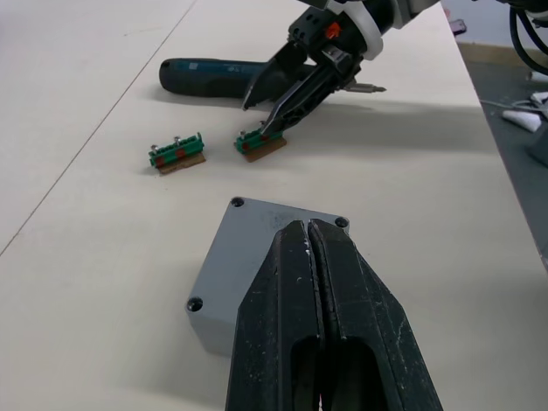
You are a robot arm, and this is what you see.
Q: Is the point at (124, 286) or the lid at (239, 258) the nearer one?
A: The lid at (239, 258)
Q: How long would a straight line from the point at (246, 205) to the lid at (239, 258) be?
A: 3.7 cm
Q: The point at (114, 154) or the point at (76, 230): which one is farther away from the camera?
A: The point at (114, 154)
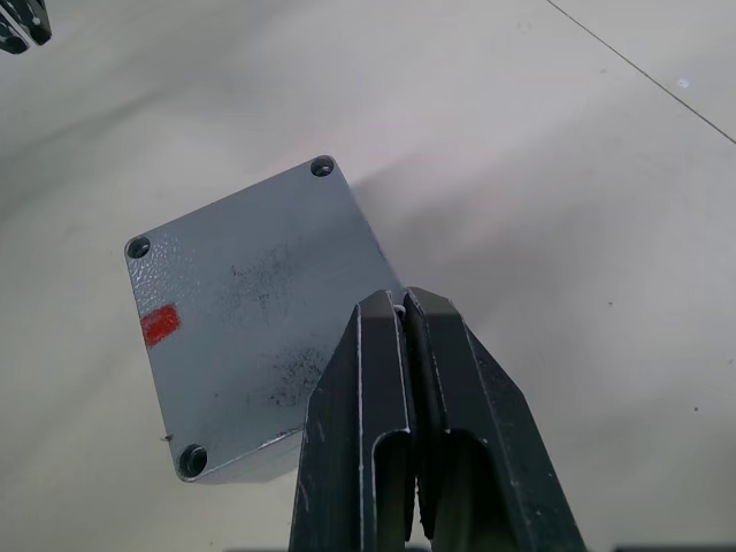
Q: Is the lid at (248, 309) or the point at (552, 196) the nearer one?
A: The lid at (248, 309)
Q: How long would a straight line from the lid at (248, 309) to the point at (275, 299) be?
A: 0.7 cm
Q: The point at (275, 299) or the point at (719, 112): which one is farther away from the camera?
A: The point at (719, 112)
